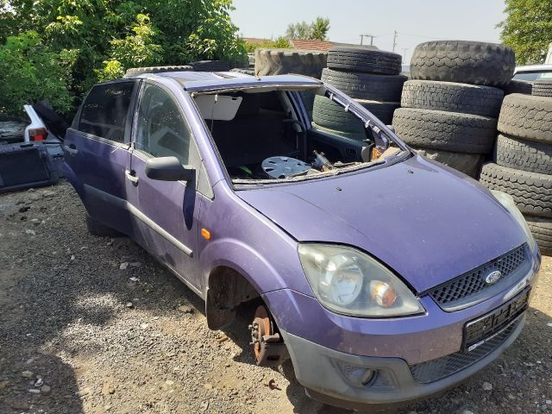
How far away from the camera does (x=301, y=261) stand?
1.91 m

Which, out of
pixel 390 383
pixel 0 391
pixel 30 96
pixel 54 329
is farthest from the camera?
pixel 30 96

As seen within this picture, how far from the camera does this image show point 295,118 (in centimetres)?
392

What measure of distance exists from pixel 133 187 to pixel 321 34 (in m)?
57.4

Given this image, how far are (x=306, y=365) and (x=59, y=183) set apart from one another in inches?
202

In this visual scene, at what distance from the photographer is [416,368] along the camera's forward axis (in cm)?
185

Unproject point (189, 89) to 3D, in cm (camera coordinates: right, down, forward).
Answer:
(-57, -77, 286)

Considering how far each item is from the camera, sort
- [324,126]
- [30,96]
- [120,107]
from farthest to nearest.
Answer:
[30,96] > [324,126] > [120,107]

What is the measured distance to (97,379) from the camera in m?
2.47

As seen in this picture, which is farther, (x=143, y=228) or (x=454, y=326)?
(x=143, y=228)

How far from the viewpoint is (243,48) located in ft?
32.8

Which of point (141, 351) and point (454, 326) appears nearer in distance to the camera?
point (454, 326)

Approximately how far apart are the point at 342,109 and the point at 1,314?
2.97m

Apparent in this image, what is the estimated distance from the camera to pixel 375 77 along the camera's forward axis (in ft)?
17.7

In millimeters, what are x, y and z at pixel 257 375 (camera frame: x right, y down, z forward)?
(-109, 989, 2555)

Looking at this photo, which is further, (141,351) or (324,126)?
(324,126)

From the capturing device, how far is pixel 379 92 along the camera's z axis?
17.7 feet

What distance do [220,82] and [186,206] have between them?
958 millimetres

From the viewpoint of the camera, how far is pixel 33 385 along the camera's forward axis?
7.89 feet

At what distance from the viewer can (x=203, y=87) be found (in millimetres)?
2896

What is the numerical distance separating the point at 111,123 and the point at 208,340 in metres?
1.93

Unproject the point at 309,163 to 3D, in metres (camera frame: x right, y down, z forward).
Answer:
(0.28, -0.37, 3.67)

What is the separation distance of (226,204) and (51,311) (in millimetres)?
1714
